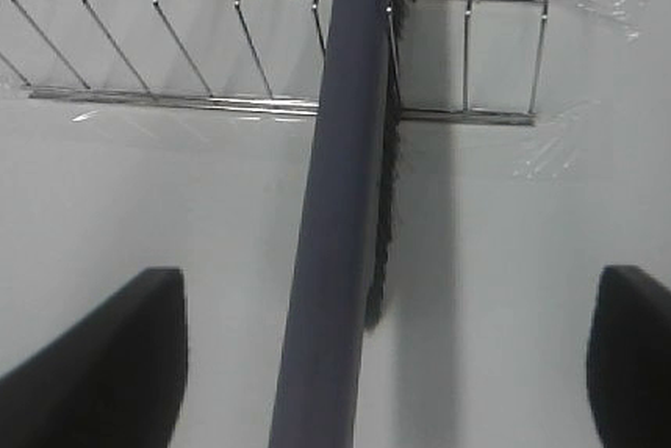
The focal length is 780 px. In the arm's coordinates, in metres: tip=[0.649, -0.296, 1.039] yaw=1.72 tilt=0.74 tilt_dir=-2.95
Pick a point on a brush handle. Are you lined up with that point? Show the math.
Brush handle: pixel (341, 242)
Spot straight below the gripper: (398, 401)
Gap right in the image: about -0.021 m
Gap up in the image: about 0.054 m
Image right, in the arm's axes = (cos(yaw), sin(yaw)) = (cos(1.72), sin(1.72)) = (-0.149, 0.989)
Image up, in the arm's axes = (-sin(yaw), cos(yaw)) = (-0.989, -0.149)
Move = gap right * image right + gap up * image up = -0.021 * (-0.149, 0.989) + 0.054 * (-0.989, -0.149) = (-0.050, -0.029) m
New position = tip + move = (0.649, -0.296) + (-0.050, -0.029) = (0.599, -0.325) m
Distance to move = sqrt((-0.050)^2 + (-0.029)^2) = 0.058 m
Lined up (within 0.02 m)? 0.058 >= 0.02, so no
